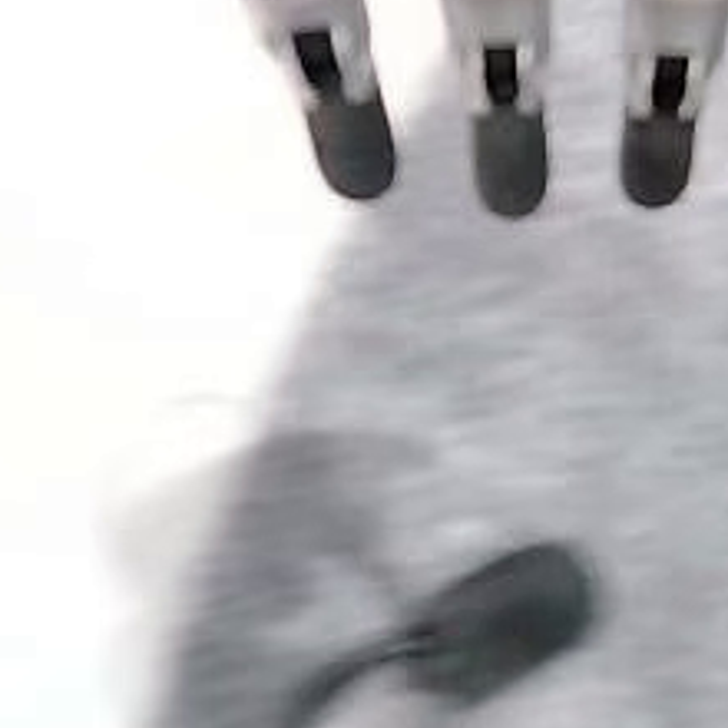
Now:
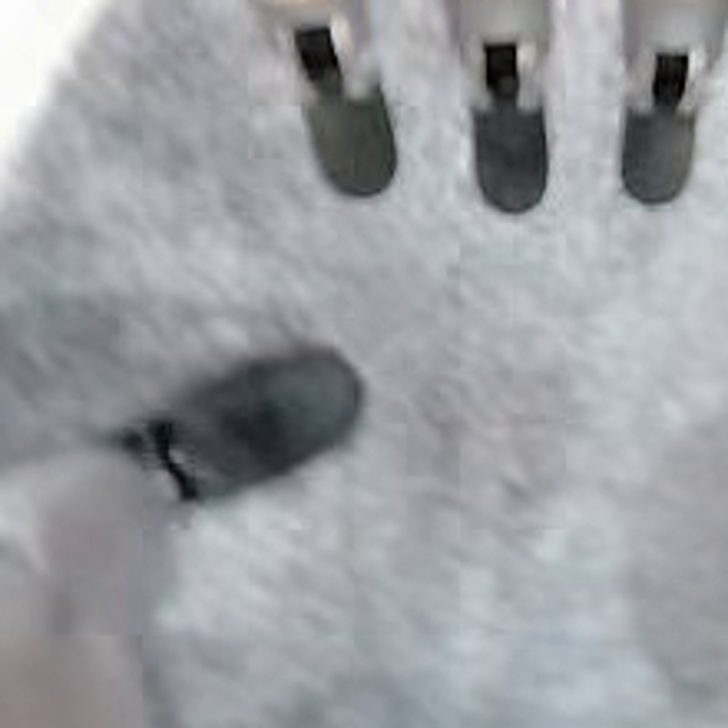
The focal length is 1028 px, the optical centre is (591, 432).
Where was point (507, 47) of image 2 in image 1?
on the gripper
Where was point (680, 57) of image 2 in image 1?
on the gripper
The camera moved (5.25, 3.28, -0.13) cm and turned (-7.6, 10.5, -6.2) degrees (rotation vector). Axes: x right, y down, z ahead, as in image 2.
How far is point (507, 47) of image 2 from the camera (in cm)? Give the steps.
Same point in image 1: it moves with the camera, so can't triangulate
Estimated depth ≈ 14.1 cm
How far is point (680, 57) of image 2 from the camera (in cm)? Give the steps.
Same point in image 1: it moves with the camera, so can't triangulate
Estimated depth ≈ 14.2 cm
